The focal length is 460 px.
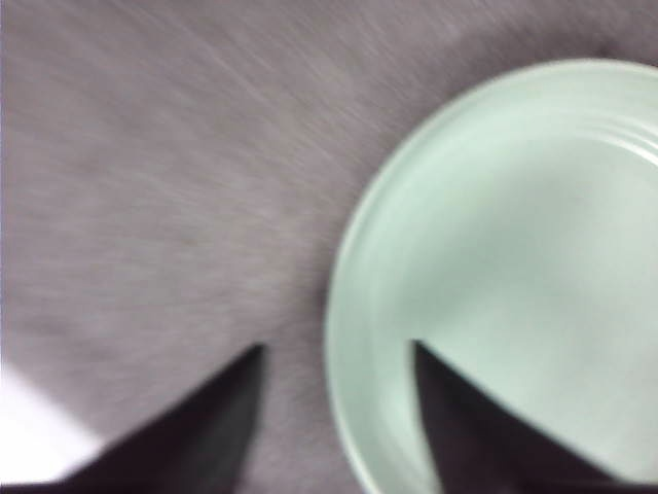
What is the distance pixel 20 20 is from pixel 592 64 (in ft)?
0.700

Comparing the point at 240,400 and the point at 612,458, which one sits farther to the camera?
the point at 612,458

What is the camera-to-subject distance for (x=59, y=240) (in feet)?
0.592

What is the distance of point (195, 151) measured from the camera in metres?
0.183

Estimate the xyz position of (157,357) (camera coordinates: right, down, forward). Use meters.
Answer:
(-0.071, 0.044, 0.184)

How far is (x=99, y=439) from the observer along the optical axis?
184 mm

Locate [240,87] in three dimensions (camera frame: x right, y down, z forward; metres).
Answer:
(-0.039, -0.062, 0.183)

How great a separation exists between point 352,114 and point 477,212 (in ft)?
0.207

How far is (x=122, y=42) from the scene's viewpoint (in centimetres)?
18.0

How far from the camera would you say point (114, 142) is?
18.1cm

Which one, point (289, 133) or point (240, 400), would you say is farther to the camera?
point (289, 133)

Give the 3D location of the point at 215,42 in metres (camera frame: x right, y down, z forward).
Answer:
(-0.048, -0.079, 0.182)

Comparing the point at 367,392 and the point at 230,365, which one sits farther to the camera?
the point at 367,392

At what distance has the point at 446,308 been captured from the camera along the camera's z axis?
0.187 metres

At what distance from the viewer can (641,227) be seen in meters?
0.191

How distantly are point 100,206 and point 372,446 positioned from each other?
14.1cm

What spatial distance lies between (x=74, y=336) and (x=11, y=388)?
0.103 feet

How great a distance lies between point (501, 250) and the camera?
0.187 meters

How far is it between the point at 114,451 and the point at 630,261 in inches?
7.75

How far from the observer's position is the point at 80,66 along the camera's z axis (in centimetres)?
17.9

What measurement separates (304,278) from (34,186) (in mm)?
109
